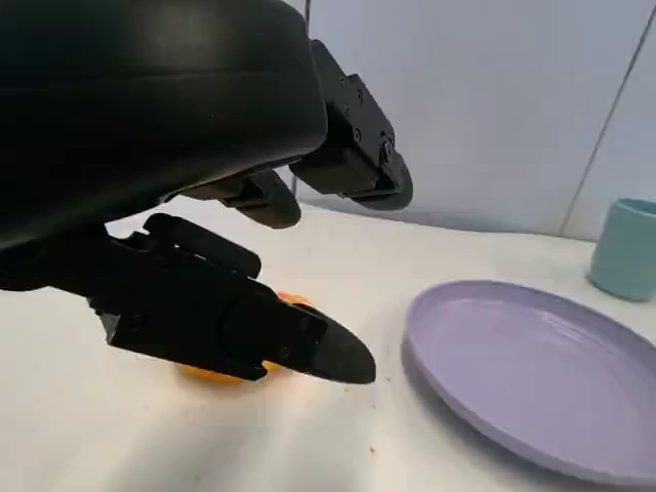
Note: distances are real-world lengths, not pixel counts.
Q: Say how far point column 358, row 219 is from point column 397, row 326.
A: ~25.8cm
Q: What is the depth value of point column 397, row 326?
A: ~35.3cm
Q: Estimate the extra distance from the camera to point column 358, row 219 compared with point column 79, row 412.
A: ~35.0cm
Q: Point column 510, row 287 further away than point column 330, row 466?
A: Yes
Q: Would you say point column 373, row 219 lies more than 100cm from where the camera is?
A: No
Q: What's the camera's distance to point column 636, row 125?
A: ~51.4cm
